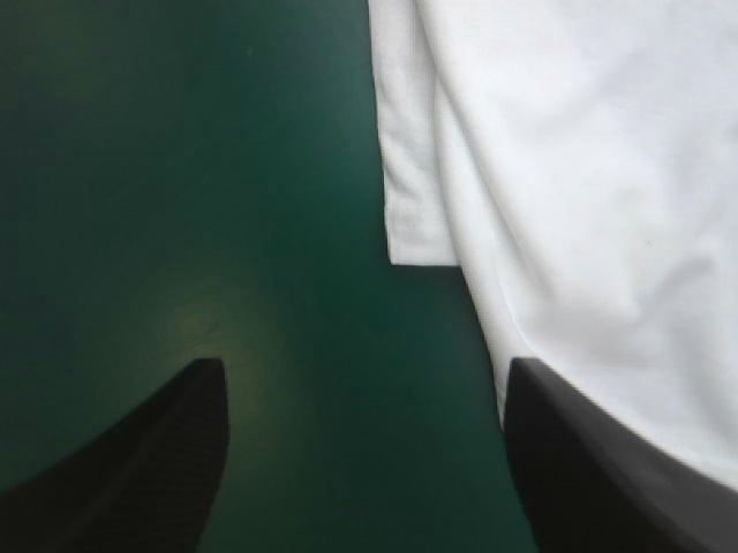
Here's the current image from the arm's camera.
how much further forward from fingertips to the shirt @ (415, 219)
about 12.8 centimetres

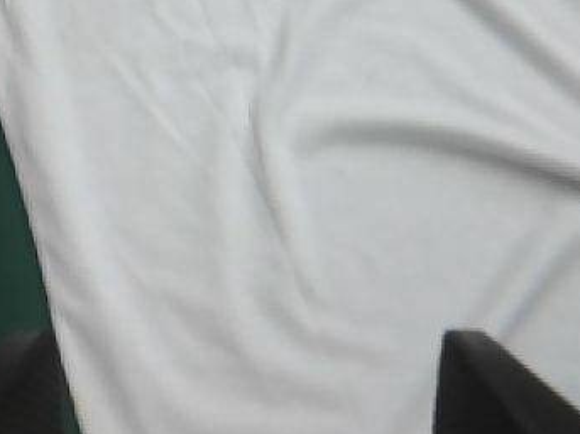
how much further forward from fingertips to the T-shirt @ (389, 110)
about 34.3 centimetres

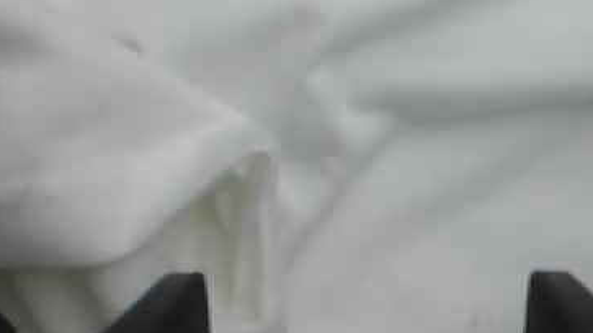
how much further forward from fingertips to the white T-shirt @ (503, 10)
about 13.4 centimetres

